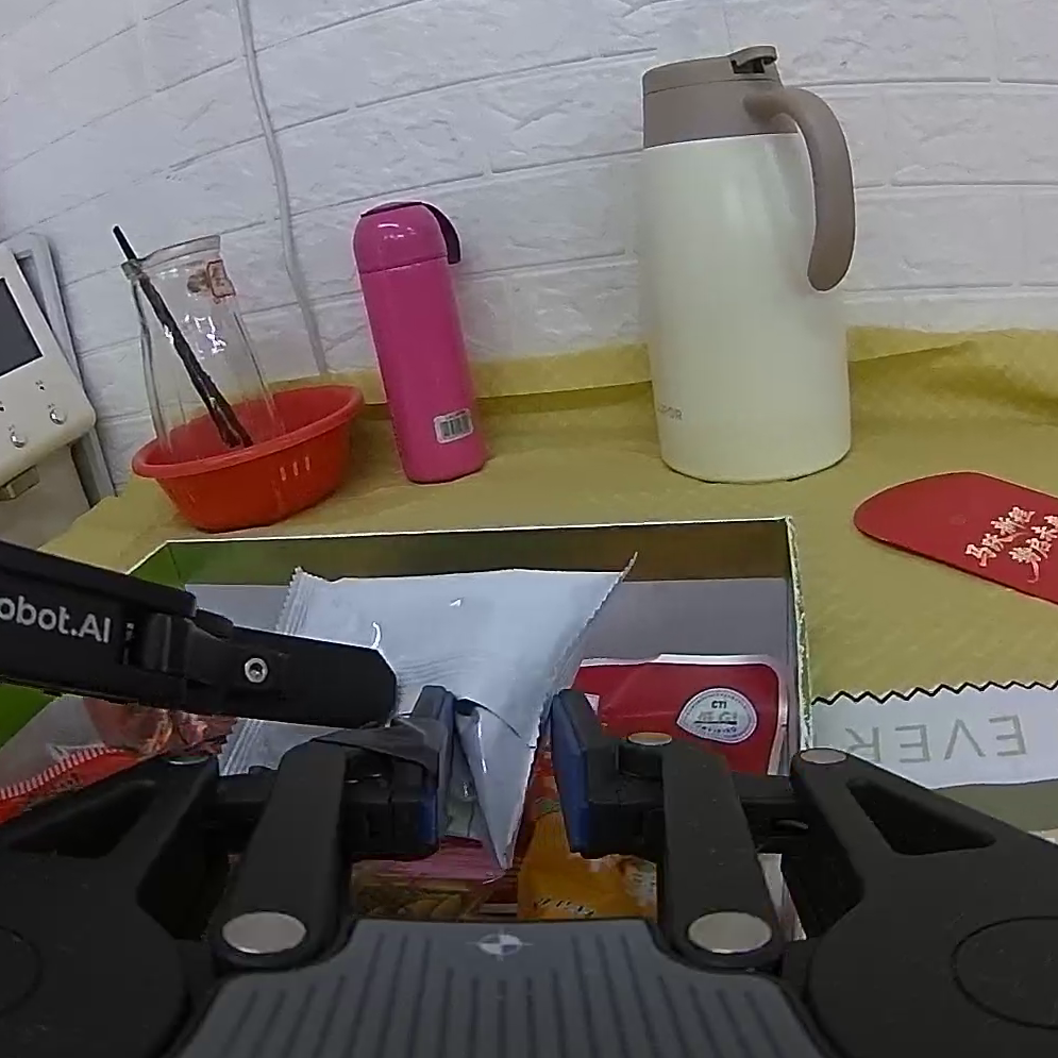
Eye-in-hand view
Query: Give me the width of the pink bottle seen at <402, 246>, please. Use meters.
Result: 0.062 m
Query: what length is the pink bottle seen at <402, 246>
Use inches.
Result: 7.8 in
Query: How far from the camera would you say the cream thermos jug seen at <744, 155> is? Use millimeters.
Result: 401 mm
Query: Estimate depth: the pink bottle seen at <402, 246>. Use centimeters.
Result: 51.1 cm
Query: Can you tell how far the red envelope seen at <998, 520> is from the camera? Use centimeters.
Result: 35.2 cm
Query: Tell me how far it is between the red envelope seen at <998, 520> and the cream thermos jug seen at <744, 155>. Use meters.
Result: 0.242 m
